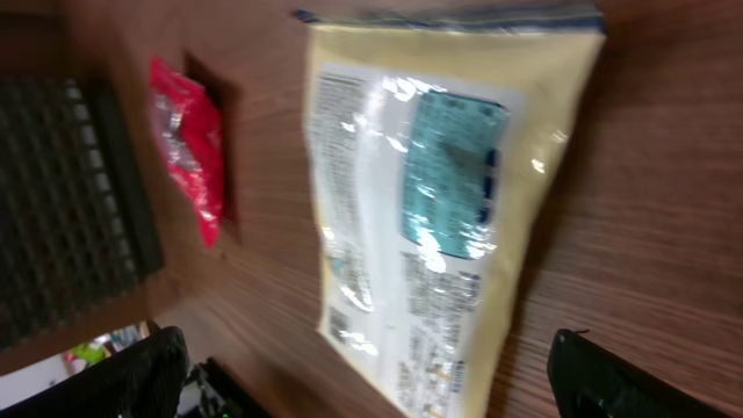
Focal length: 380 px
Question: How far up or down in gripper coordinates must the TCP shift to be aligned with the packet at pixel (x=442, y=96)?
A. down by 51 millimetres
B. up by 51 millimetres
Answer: B

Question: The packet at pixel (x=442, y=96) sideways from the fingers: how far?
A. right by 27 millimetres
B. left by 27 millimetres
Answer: A

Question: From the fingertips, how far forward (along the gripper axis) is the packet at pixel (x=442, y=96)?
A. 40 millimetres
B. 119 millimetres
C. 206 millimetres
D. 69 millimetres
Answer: D

